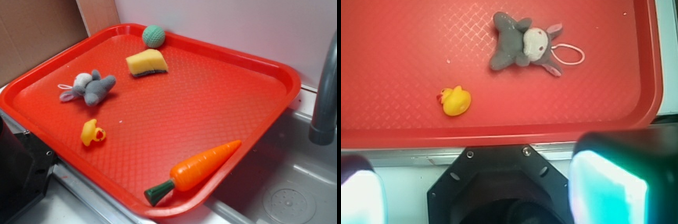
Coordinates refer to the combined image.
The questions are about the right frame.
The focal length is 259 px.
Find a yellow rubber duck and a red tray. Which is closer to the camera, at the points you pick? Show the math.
Yellow rubber duck: at (454, 100), depth ≈ 26.3 cm
Red tray: at (383, 5), depth ≈ 29.2 cm
Depths: 26.3 < 29.2
Closer: yellow rubber duck
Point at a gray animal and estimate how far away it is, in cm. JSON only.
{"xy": [525, 41], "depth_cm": 25.7}
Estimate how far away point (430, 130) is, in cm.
28.1
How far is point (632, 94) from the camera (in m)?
0.29
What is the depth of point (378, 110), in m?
0.28
